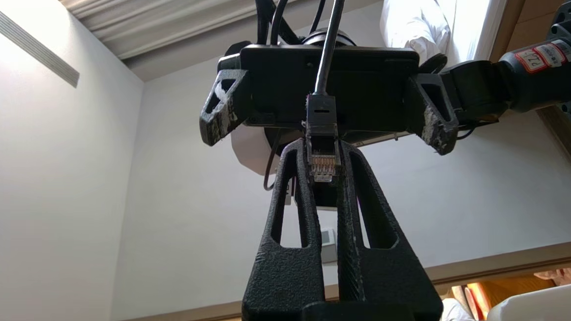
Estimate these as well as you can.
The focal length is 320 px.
Query: What's the front-to-back distance from point (536, 16) to point (141, 202), relative to the camera? Use m.
Result: 1.10 m
Query: Say the depth of point (193, 56). Use m.
Result: 2.66 m
Query: Find the distance between point (538, 35) and the camera. Use m.
Result: 1.17 m
Query: Pick the nearer of point (511, 146) and point (45, 89).
Result: Point (511, 146)
Query: What's the distance from my viewpoint to point (88, 131)? Use m.
Result: 2.10 m
